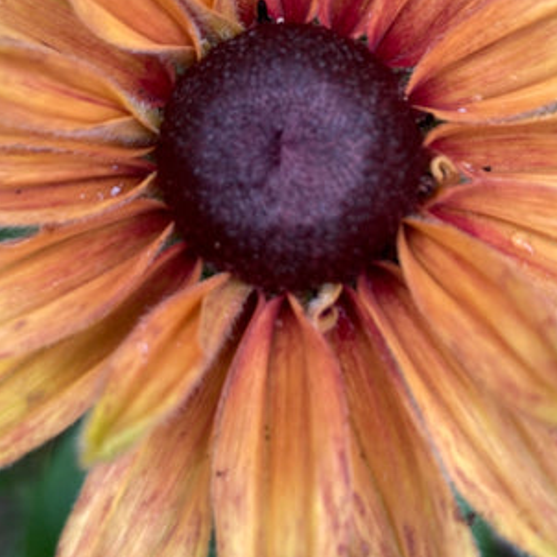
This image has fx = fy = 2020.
**Question:** Could a parallel gripper set to 1.7 inches close around the dark center disc at x=290, y=157?
**Answer:** Yes.

